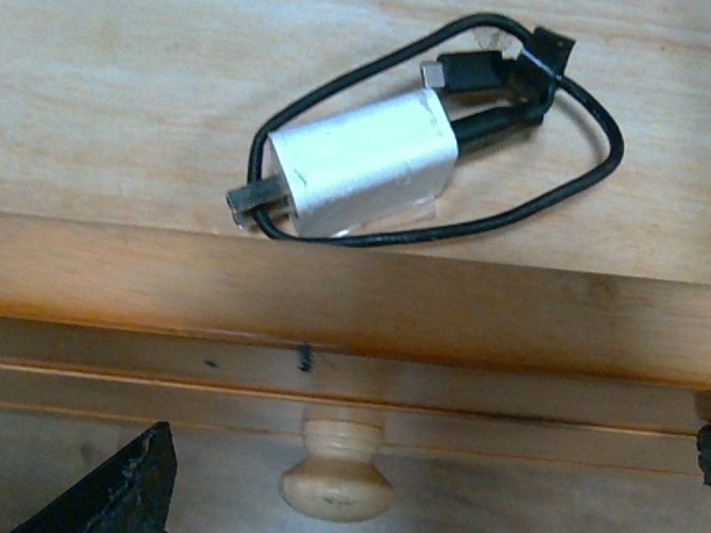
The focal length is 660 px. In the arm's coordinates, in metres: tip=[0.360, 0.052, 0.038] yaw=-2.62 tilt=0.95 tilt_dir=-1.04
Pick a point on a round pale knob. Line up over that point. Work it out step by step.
Round pale knob: at (337, 486)
Spot straight below the gripper: (430, 437)
Offset right in the image ≈ -0.016 m
Offset up in the image ≈ -0.004 m
Image right, in the arm's axes = (cos(yaw), sin(yaw)) = (cos(-2.62), sin(-2.62)) = (-0.867, -0.498)
Image up, in the arm's axes = (-sin(yaw), cos(yaw)) = (0.498, -0.867)
Move = offset right × image right + offset up × image up = -0.016 × (-0.867, -0.498) + (-0.004) × (0.498, -0.867) = (0.012, 0.011) m
Goal = tip + move = (0.360, 0.052) + (0.012, 0.011) = (0.372, 0.063) m
Length of the move = √(0.012² + 0.011²) = 0.016 m
Lined up before moving (within 0.02 m)? 0.016 < 0.02, so yes
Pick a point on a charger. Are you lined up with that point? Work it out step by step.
Charger: at (353, 174)
Spot straight below the gripper: (430, 437)
Offset right in the image ≈ -0.015 m
Offset up in the image ≈ 0.076 m
Image right, in the arm's axes = (cos(yaw), sin(yaw)) = (cos(-2.62), sin(-2.62)) = (-0.867, -0.498)
Image up, in the arm's axes = (-sin(yaw), cos(yaw)) = (0.498, -0.867)
Move = offset right × image right + offset up × image up = -0.015 × (-0.867, -0.498) + 0.076 × (0.498, -0.867) = (0.051, -0.058) m
Goal = tip + move = (0.360, 0.052) + (0.051, -0.058) = (0.411, -0.006) m
Length of the move = √(0.051² + (-0.058)²) = 0.077 m
Lined up (within 0.02 m)? 0.077 ≥ 0.02, so no
